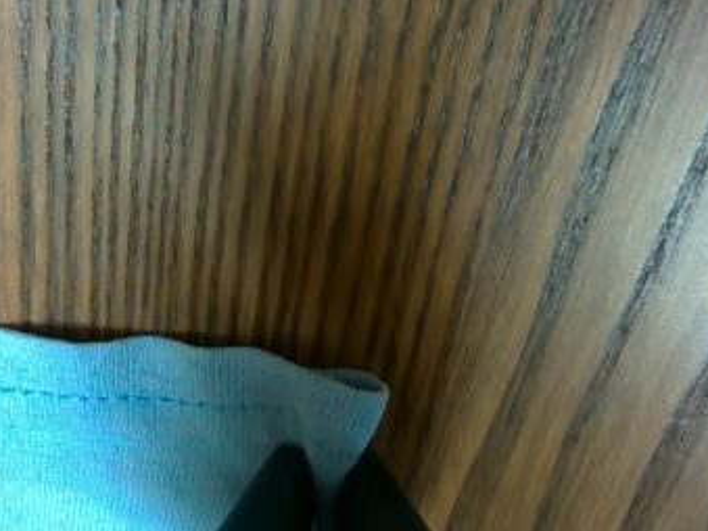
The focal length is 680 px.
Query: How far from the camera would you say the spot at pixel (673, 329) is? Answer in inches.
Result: 3.3
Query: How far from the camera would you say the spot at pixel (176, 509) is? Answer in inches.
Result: 4.0
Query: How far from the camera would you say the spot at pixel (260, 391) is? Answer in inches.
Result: 3.6
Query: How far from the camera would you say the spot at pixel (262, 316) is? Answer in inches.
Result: 3.4
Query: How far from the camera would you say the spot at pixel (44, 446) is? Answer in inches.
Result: 3.9
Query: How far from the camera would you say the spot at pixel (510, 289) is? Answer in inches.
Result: 3.3
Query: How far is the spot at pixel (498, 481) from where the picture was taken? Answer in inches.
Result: 3.8
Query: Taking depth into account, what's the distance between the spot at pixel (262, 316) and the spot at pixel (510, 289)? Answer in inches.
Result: 1.2
